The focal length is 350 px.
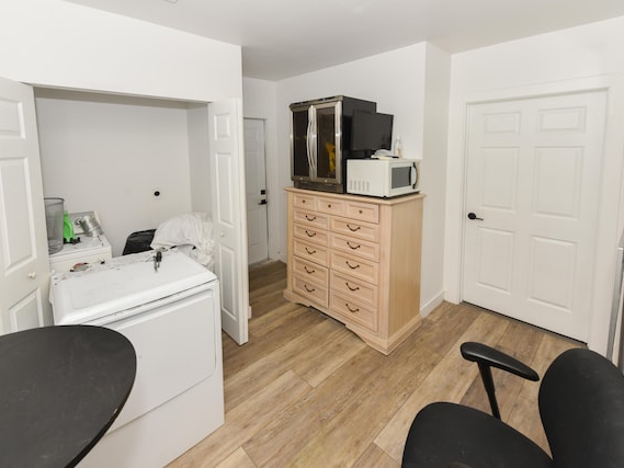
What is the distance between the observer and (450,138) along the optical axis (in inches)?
133

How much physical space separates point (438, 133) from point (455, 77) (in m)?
0.57

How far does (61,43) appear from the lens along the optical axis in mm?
2030

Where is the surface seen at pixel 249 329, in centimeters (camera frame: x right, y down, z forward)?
(-57, 86, 313)

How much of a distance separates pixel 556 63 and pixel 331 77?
1.92m

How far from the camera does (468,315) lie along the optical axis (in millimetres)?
3391

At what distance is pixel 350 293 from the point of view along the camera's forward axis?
3060 mm

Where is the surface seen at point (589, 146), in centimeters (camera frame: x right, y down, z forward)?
(208, -66, 270)

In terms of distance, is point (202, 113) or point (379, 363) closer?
point (379, 363)

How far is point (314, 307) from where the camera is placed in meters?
3.45

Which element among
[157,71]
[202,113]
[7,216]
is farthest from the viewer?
[202,113]

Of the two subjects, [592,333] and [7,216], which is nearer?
[7,216]

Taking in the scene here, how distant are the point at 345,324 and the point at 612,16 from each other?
2950mm

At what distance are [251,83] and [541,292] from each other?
3.73 m

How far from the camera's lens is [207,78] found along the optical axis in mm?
2737

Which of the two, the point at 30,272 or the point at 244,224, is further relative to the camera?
the point at 244,224

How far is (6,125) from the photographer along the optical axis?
1.72 meters

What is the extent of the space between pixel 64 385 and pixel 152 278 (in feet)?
3.28

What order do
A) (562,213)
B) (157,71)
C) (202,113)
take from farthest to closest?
(202,113)
(562,213)
(157,71)

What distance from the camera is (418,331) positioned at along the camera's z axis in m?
3.12

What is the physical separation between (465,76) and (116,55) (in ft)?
9.30

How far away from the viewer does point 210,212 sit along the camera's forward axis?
3.70 metres

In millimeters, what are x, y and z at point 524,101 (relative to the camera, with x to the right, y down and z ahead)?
(1763, -1103, 2959)
